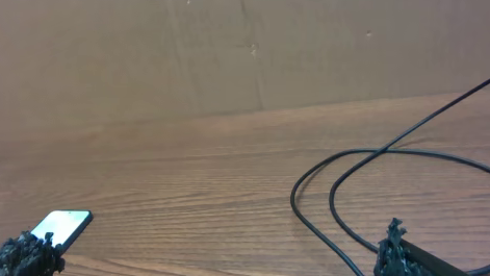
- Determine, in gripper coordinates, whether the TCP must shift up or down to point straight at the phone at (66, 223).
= down
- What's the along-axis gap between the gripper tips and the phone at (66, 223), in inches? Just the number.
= 11.1
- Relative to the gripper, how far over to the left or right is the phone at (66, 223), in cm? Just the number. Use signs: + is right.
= -20.3
